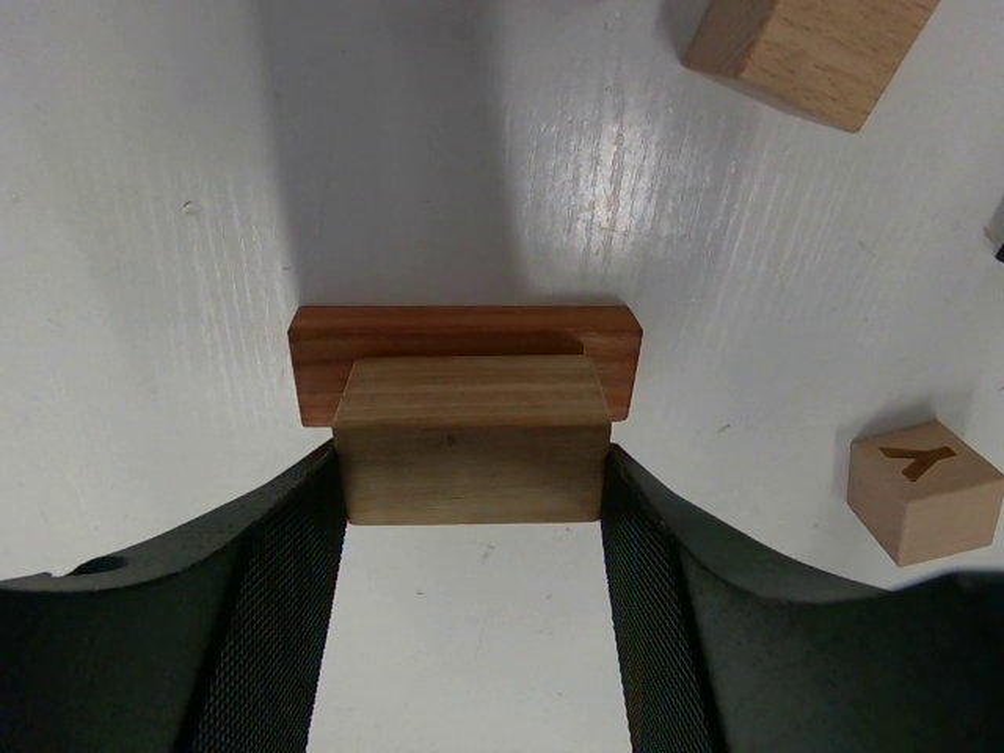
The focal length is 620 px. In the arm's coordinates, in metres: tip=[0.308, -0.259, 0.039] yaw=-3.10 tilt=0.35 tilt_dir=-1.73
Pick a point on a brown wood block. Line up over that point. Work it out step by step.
Brown wood block: at (496, 438)
Spot straight below the gripper: (475, 453)
Gap right in the picture ≈ 0.005 m
Gap up in the picture ≈ 0.014 m
Picture right, in the arm's axes = (cos(yaw), sin(yaw)) = (cos(-3.10), sin(-3.10)) = (-0.999, -0.042)
Picture up, in the arm's axes = (-sin(yaw), cos(yaw)) = (0.042, -0.999)
Move = gap right × picture right + gap up × picture up = 0.005 × (-0.999, -0.042) + 0.014 × (0.042, -0.999) = (-0.004, -0.014) m
Goal = tip + move = (0.308, -0.259) + (-0.004, -0.014) = (0.304, -0.273) m
Distance to move = √((-0.004)² + (-0.014)²) = 0.015 m
Already lined up (within 0.02 m)? 0.015 < 0.02, so yes
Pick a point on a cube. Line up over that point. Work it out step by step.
Cube: at (926, 493)
Spot straight below the gripper: (475, 453)
Gap right in the picture ≈ 0.133 m
Gap up in the picture ≈ -0.029 m
Picture right, in the arm's axes = (cos(yaw), sin(yaw)) = (cos(-3.10), sin(-3.10)) = (-0.999, -0.042)
Picture up, in the arm's axes = (-sin(yaw), cos(yaw)) = (0.042, -0.999)
Move = gap right × picture right + gap up × picture up = 0.133 × (-0.999, -0.042) + (-0.029) × (0.042, -0.999) = (-0.134, 0.023) m
Goal = tip + move = (0.308, -0.259) + (-0.134, 0.023) = (0.174, -0.236) m
Distance to move = √((-0.134)² + 0.023²) = 0.136 m
Already lined up (within 0.02 m)? 0.136 ≥ 0.02, so no
